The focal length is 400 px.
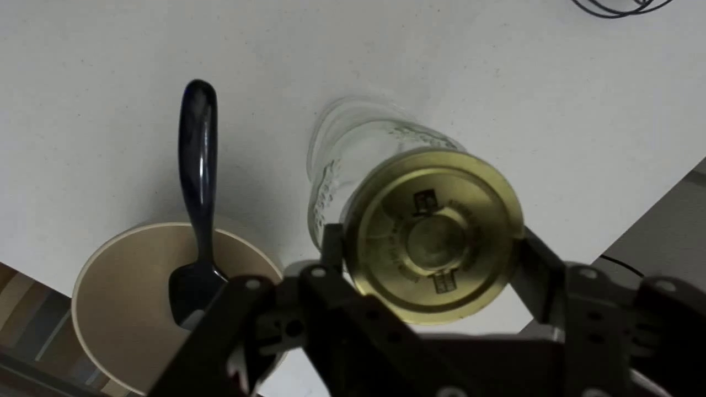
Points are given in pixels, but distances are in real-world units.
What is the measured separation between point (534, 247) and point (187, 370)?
4.51 inches

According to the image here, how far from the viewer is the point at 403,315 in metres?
0.15

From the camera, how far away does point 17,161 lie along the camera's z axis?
298mm

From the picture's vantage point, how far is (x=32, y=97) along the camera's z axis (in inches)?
11.17

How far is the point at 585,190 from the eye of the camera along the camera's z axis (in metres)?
0.36

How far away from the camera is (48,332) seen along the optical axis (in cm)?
40.9

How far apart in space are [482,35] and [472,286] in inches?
8.70

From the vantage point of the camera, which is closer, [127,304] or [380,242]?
[380,242]

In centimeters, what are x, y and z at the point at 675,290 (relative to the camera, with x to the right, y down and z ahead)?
(8.8, 2.5, 11.2)

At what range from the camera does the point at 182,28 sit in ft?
0.91

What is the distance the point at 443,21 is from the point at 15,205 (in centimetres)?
35.1

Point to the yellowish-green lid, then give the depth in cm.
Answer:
(436, 237), 14.7 cm

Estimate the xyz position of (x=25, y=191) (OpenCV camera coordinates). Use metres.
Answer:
(-0.249, -0.007, 0.306)

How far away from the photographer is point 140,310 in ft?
1.04

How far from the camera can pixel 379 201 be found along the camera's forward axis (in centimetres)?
14.4

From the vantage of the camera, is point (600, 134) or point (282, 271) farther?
point (600, 134)

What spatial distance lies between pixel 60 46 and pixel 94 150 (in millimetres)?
73

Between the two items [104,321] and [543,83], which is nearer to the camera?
[104,321]
